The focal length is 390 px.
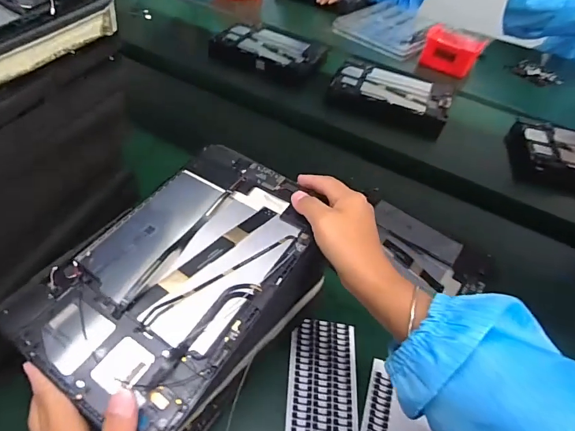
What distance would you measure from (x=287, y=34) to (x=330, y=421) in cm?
84.5

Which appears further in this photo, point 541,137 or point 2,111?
point 541,137

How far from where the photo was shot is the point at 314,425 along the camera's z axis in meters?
0.41

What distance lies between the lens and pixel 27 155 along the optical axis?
267mm

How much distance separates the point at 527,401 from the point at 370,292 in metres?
0.10

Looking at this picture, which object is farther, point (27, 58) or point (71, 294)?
point (71, 294)

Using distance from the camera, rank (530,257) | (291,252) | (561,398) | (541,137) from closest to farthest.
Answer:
(561,398)
(291,252)
(530,257)
(541,137)

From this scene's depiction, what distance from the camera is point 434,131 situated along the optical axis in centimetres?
81.5

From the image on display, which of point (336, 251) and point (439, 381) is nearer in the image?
point (439, 381)

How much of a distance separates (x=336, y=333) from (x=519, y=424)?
263mm

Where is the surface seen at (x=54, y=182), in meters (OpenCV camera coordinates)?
(-0.193, -0.027, 0.305)

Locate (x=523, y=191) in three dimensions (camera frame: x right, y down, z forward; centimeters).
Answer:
(44.5, -4.7, 78.6)

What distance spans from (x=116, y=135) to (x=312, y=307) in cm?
30.1

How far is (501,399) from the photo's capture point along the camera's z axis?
233 millimetres

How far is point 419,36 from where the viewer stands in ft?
3.55

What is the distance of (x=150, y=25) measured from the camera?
1468mm

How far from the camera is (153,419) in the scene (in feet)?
0.76

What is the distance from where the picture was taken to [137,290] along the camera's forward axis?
28.5cm

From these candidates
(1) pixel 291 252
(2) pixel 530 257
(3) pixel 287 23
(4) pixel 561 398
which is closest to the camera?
(4) pixel 561 398

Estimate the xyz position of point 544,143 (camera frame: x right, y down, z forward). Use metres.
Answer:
(0.493, -0.141, 0.801)

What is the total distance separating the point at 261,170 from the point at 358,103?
532mm

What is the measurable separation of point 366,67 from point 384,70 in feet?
0.13

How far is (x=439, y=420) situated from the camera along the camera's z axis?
0.25 m
